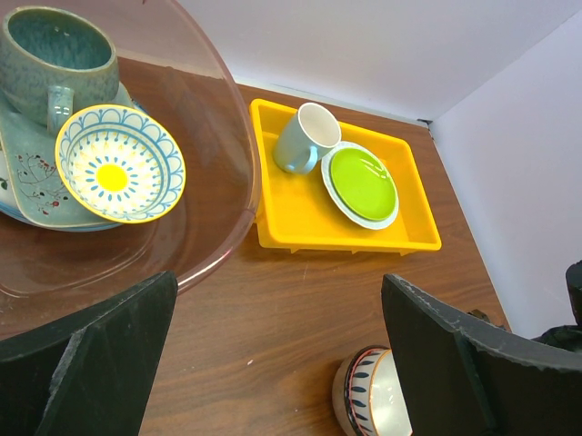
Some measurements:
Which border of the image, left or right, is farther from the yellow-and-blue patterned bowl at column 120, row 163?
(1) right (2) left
1
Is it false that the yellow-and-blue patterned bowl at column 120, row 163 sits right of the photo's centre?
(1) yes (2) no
1
